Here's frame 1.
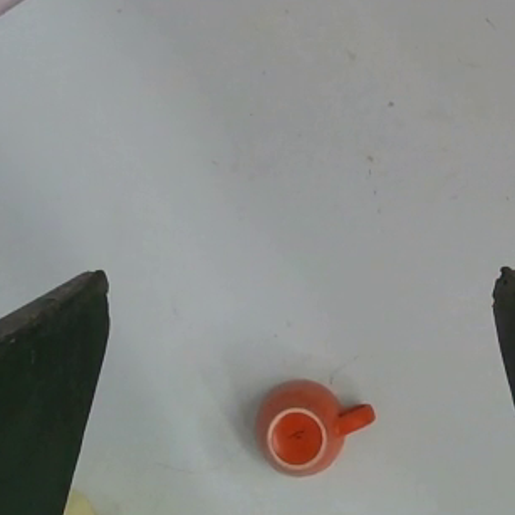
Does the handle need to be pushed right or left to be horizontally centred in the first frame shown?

left

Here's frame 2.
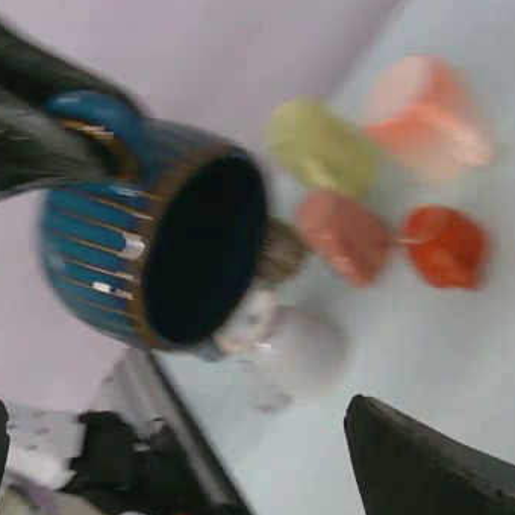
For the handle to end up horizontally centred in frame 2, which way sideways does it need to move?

right

